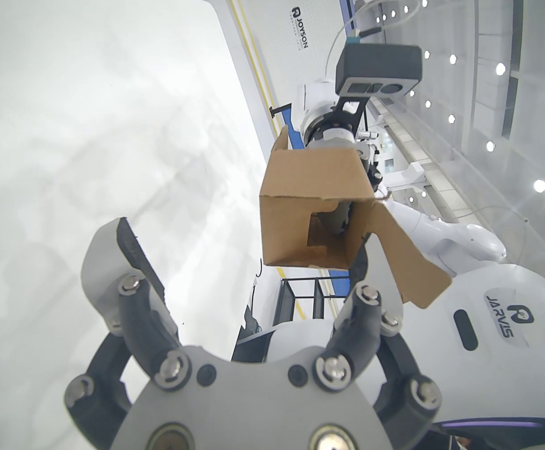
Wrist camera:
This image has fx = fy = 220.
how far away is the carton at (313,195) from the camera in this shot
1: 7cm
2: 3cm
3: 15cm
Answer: 3
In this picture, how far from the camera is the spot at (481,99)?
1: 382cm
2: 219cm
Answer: 1
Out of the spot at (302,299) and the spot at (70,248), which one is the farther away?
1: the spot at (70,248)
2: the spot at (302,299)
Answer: 2
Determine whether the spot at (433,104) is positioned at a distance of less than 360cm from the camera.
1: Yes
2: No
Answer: 2
